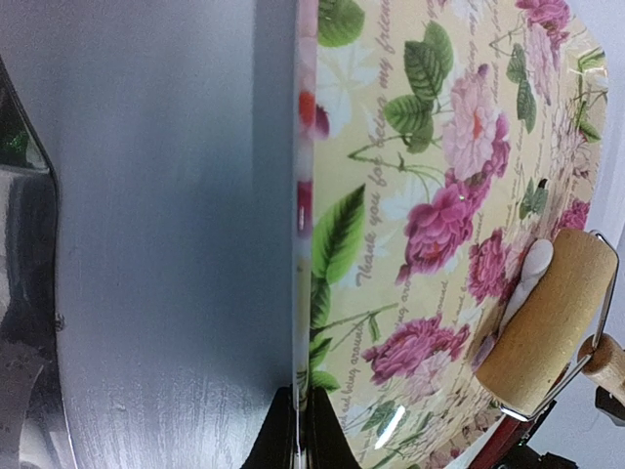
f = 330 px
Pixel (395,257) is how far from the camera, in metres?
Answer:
It's roughly 0.091 m from the lens.
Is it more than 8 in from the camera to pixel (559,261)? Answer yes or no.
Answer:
no
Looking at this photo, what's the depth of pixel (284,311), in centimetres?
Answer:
It's about 8.0 cm away.
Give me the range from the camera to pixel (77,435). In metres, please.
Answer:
Depth: 0.064 m.
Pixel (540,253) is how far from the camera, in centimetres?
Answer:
It's about 14.4 cm away.
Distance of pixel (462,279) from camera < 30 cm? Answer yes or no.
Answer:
yes
